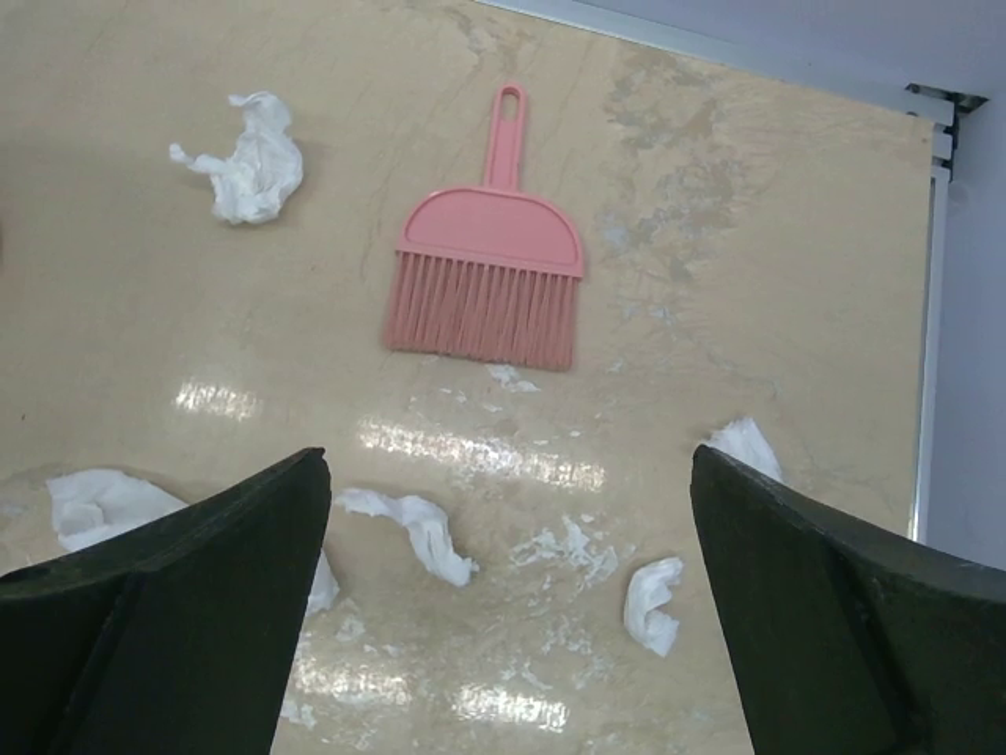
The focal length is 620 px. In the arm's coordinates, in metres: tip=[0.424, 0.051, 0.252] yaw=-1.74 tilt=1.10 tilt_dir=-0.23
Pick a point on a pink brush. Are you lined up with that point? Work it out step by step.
Pink brush: pixel (491, 258)
Where the gripper would land if lowered straight down: (468, 498)
Error right in the picture ≈ 0.013 m
Error up in the picture ≈ 0.152 m
Picture right, in the arm's axes = (cos(yaw), sin(yaw)) = (cos(-1.74), sin(-1.74)) = (-0.168, -0.986)
Picture up, in the arm's axes = (-sin(yaw), cos(yaw)) = (0.986, -0.168)
Move = error right × picture right + error up × picture up = 0.013 × (-0.168, -0.986) + 0.152 × (0.986, -0.168) = (0.148, -0.038) m
Target = tip + move = (0.424, 0.051) + (0.148, -0.038) = (0.572, 0.013) m
Distance to move = √(0.148² + (-0.038)²) = 0.153 m
Lined up (within 0.02 m)? 0.153 ≥ 0.02, so no
